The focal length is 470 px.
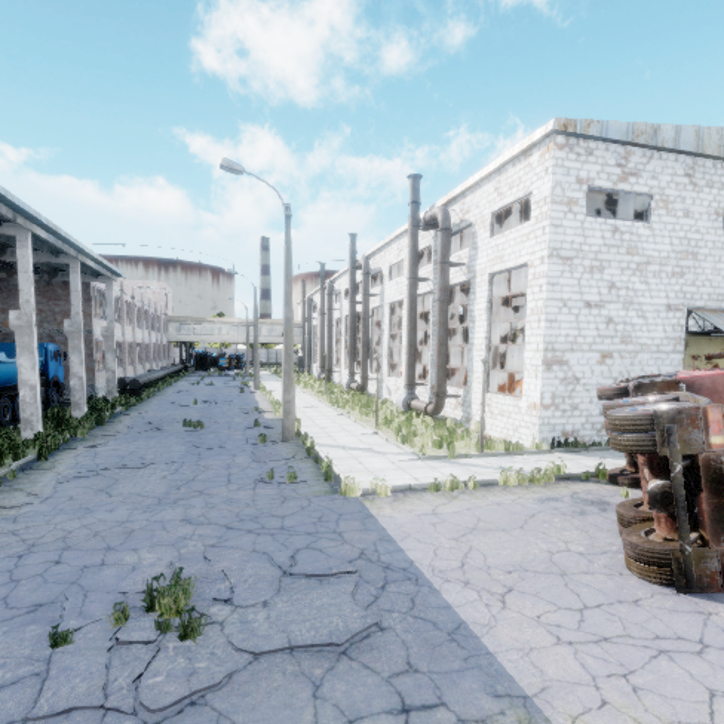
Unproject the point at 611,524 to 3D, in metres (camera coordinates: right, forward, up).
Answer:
(5.25, 9.65, -3.43)

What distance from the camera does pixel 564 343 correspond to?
17.3 m

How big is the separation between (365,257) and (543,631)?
35183 millimetres

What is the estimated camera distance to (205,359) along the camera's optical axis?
76.1 meters

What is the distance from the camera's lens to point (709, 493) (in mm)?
6680

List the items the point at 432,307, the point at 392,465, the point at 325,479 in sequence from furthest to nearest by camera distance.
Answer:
the point at 432,307, the point at 392,465, the point at 325,479

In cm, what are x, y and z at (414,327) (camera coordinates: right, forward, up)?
(293, 2658, 183)

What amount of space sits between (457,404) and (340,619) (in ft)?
59.5

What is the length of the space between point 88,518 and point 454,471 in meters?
9.52

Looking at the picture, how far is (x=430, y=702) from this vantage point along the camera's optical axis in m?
4.55

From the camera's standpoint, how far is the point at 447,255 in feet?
74.2

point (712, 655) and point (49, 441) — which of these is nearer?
point (712, 655)

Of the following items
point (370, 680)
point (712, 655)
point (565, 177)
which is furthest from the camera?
point (565, 177)

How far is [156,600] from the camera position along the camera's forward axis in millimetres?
5993

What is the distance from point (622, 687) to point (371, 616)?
2.90 m

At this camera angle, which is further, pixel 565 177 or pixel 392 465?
pixel 565 177

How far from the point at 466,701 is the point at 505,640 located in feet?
4.11

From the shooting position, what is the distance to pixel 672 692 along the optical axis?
15.5 ft

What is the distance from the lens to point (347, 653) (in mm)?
5326

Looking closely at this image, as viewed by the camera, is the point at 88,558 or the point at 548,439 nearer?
the point at 88,558

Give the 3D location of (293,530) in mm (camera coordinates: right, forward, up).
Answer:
(-1364, 9160, -3359)

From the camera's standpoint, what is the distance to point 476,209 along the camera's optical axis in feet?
71.9

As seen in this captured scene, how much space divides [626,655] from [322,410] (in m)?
23.5
